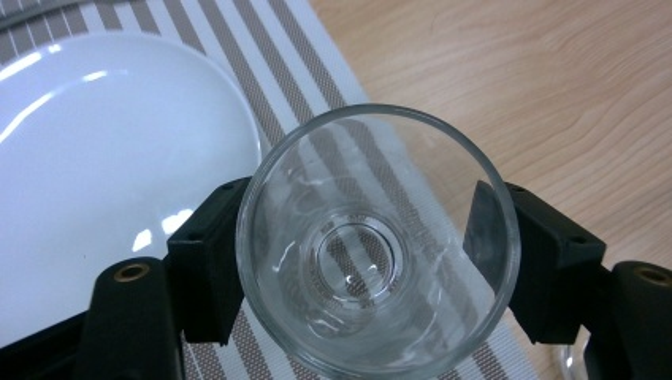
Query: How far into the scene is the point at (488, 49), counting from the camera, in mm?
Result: 240 millimeters from the camera.
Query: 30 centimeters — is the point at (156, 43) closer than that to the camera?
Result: yes
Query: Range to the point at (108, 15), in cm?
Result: Roughly 25.4 centimeters from the viewpoint.
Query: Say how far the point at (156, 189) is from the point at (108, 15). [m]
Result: About 0.149 meters apart.
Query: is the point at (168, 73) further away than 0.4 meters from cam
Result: no
